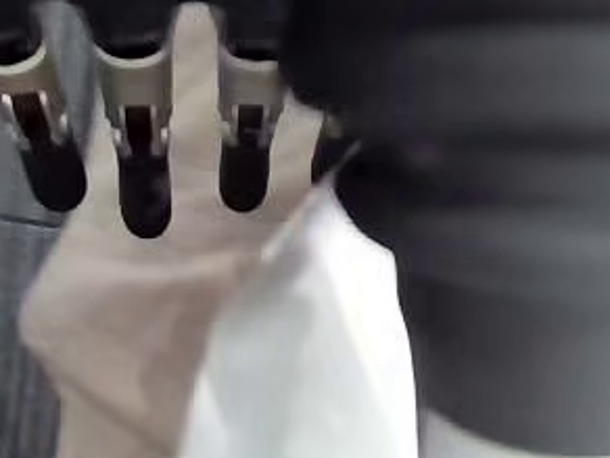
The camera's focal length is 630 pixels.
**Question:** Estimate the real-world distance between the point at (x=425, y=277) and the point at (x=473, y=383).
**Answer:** 0.4 inches.

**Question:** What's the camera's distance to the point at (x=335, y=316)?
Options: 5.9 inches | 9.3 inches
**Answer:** 5.9 inches

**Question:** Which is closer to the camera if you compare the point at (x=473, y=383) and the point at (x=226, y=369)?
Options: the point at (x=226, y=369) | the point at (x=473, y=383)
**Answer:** the point at (x=473, y=383)

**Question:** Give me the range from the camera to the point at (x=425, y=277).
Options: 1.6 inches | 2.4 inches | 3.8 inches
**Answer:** 2.4 inches

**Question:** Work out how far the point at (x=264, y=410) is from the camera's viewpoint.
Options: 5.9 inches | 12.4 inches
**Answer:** 5.9 inches

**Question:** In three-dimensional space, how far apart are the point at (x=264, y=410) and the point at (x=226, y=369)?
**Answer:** 0.6 inches.

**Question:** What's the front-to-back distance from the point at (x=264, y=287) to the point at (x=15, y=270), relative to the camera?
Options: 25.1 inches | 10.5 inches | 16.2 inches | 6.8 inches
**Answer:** 16.2 inches

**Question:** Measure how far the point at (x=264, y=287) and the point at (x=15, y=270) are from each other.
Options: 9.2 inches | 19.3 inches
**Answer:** 19.3 inches

